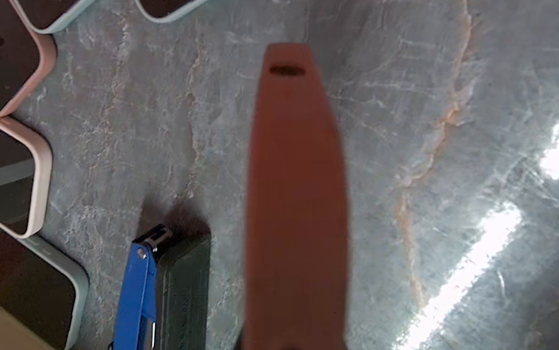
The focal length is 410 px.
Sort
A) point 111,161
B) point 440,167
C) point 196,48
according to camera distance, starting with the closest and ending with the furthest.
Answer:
point 440,167 < point 196,48 < point 111,161

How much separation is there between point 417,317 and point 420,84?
0.113 m

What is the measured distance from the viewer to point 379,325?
0.761 feet

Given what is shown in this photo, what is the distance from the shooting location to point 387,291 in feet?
0.728

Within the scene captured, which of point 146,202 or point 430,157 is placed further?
point 146,202

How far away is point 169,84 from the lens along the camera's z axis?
0.735 ft

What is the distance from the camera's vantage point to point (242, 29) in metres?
0.197

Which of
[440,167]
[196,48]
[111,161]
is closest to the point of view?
[440,167]

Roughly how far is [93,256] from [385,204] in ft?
0.676

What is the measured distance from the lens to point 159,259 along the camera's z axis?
0.228m

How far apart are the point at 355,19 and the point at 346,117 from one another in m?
0.043

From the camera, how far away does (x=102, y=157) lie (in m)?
0.261

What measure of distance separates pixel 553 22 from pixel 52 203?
0.308 meters

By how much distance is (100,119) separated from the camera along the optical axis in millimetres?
251

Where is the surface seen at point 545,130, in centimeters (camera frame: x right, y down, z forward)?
(10.9, -1.8, 16.6)

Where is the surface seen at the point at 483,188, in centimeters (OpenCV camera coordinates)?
(9.1, 0.5, 18.5)

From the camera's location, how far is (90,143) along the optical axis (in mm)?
261

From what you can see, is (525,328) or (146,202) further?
(146,202)

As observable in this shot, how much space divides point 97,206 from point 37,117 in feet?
0.221

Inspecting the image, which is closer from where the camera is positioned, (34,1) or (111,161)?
(34,1)

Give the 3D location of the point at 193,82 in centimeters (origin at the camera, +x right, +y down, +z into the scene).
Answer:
(-4.7, -4.8, 21.8)

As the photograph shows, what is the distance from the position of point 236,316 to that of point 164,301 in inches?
2.05

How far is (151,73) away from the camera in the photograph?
8.88 inches
